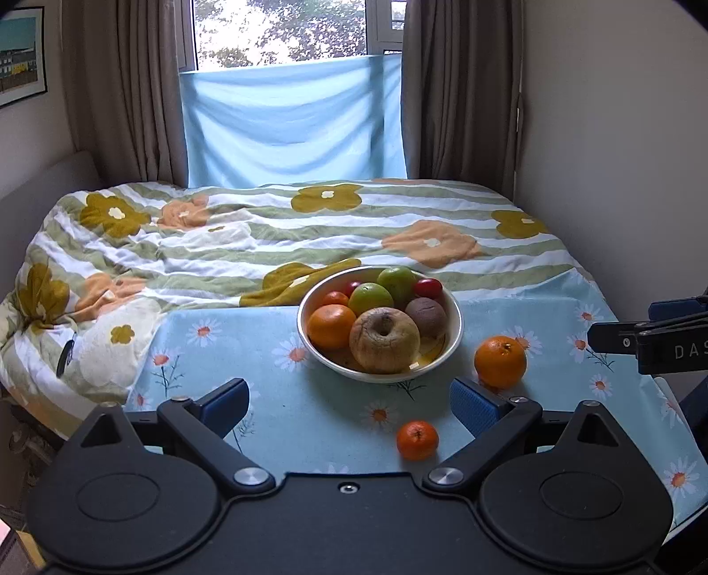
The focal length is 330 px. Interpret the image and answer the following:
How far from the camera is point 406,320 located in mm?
334

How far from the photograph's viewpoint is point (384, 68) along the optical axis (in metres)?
1.268

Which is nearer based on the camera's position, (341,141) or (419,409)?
(419,409)

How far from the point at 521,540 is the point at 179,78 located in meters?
1.800

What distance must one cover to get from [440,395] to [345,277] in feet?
0.681

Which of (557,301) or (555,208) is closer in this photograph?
(557,301)

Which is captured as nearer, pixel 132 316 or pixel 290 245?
pixel 132 316

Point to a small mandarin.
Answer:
(417, 440)

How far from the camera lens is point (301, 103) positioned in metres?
1.360

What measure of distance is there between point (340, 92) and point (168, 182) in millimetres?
965

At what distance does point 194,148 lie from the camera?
1.444 meters

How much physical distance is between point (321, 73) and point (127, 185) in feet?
3.464

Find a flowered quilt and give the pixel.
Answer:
[265,230]

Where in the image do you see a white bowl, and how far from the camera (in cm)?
[455,340], 35.1 cm

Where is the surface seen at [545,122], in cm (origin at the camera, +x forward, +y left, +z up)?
(102.4, -81.2, 75.9)

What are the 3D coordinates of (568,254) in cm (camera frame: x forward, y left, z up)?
(80.7, -64.7, 15.3)

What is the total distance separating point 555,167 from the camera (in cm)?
104.6

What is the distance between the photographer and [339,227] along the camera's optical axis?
1.024 metres

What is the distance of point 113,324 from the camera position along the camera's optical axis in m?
0.678

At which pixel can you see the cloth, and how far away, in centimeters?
(275, 398), 34.3 centimeters

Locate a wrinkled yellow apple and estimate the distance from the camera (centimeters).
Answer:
(383,339), 32.1 centimeters

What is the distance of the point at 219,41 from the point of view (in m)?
1.134

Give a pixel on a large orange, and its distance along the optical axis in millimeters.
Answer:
[500, 361], 317 millimeters
